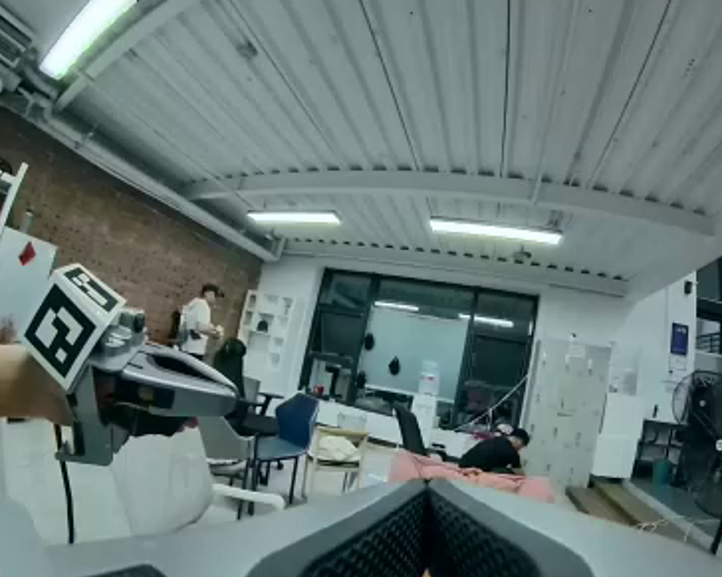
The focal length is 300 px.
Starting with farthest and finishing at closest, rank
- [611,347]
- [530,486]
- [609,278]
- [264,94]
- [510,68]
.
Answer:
[609,278], [611,347], [264,94], [510,68], [530,486]

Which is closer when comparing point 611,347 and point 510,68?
point 510,68

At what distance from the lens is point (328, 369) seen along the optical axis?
4.726m

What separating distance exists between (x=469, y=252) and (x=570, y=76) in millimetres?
2848

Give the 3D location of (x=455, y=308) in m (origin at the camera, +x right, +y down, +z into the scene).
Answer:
(1.375, 0.274, 4.264)

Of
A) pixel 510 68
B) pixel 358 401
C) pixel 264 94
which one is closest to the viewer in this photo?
pixel 510 68

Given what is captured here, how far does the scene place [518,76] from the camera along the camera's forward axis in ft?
4.611

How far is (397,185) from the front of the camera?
2.599m

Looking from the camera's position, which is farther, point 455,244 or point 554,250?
point 455,244

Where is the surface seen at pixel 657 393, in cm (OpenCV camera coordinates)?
(377.1, 125.3, 252.0)

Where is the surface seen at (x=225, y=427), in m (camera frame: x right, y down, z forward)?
(-0.718, 0.675, 1.418)

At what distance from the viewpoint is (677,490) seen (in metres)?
1.587

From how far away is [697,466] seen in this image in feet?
5.908

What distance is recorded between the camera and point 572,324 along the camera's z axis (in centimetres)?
333.3

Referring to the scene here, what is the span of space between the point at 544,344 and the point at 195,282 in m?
4.684

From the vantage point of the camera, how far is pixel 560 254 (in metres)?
3.164

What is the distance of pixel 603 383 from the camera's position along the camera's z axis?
8.509 feet

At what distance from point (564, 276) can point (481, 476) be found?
355.1 centimetres

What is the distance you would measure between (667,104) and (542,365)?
2829mm

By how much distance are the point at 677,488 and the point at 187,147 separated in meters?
6.463

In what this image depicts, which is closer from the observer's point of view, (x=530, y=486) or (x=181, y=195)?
(x=530, y=486)

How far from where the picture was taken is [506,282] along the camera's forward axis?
3.838 m

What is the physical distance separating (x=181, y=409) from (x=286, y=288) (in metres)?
4.974
